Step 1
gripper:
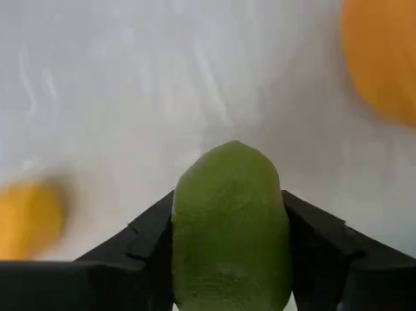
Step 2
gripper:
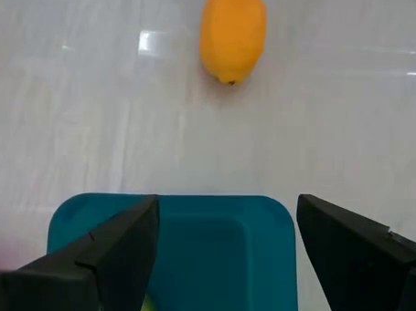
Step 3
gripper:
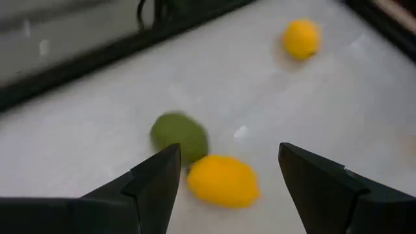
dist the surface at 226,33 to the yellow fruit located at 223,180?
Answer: roughly 0.236 metres
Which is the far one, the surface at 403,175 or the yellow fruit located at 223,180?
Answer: the surface at 403,175
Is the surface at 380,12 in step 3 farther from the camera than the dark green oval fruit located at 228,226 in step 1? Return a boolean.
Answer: true
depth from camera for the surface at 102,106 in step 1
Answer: roughly 0.171 metres
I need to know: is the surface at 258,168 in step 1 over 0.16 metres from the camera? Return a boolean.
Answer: false
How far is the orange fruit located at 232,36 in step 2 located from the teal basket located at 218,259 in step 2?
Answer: roughly 0.157 metres
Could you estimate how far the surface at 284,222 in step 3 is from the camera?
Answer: roughly 0.224 metres
